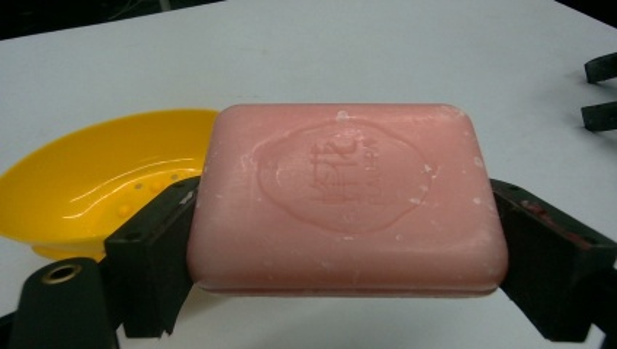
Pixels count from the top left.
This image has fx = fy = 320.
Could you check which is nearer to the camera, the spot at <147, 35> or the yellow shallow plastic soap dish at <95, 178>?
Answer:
the yellow shallow plastic soap dish at <95, 178>
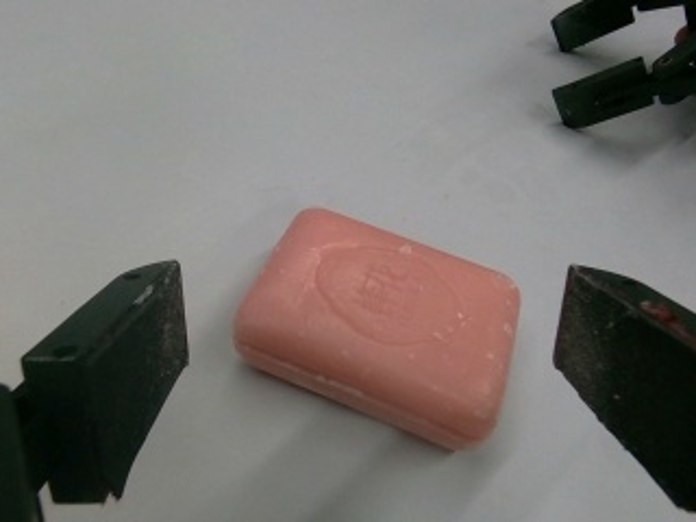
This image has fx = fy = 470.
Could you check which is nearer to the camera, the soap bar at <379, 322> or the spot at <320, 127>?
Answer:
the soap bar at <379, 322>
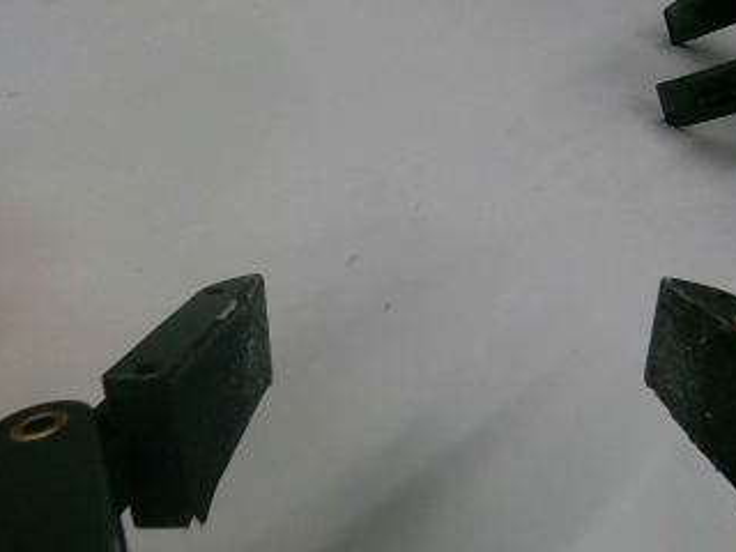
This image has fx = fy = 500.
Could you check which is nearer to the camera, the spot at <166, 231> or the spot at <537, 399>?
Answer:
the spot at <537, 399>
